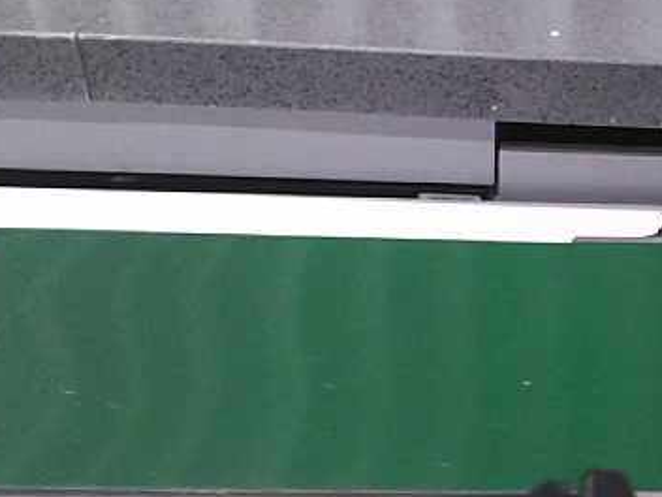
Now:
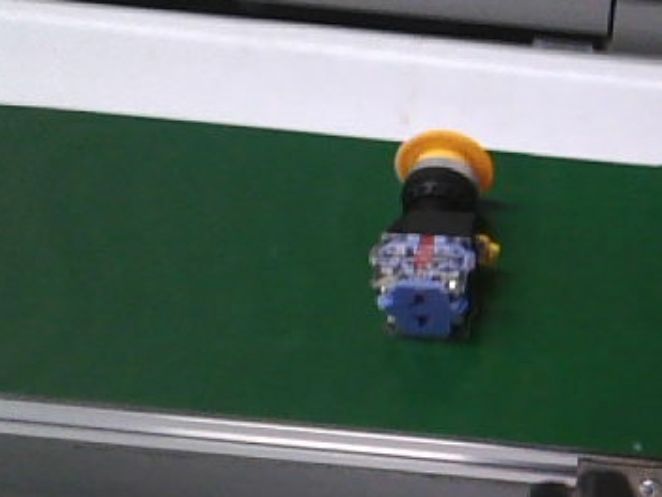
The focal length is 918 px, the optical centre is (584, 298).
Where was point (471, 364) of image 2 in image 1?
[337, 423]
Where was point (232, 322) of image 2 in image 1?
[47, 401]
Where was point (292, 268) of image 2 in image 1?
[129, 348]
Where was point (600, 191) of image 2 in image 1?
[485, 268]
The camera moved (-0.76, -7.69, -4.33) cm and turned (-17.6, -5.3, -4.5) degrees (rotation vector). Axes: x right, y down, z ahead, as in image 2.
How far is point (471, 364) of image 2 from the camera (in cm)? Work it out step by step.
Match in image 1: (337, 423)
Lens distortion: small
With the camera's turn undone = (337, 423) rotated by (17.6, 5.3, 4.5) degrees = (427, 123)
Disparity in y = 123 - 364 = -241 px
Pixels from centre = 123 - 298 = -175 px
Depth = (focal length * move down - pixels from centre * move ahead) / disparity = (918 * (-7.69) - (-175) * (-4.33)) / (-241) = (-7059.42 - 757.75) / (-241) = -7817.17 / (-241) = 32.4 cm
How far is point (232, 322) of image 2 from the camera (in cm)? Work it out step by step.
Match in image 1: (47, 401)
Lens distortion: small
With the camera's turn undone = (47, 401) rotated by (17.6, 5.3, 4.5) degrees = (151, 80)
Disparity in y = 80 - 322 = -242 px
Pixels from centre = 80 - 298 = -218 px
Depth = (focal length * move down - pixels from centre * move ahead) / disparity = (918 * (-7.69) - (-218) * (-4.33)) / (-242) = (-7059.42 - 943.94) / (-242) = -8003.36 / (-242) = 33.1 cm
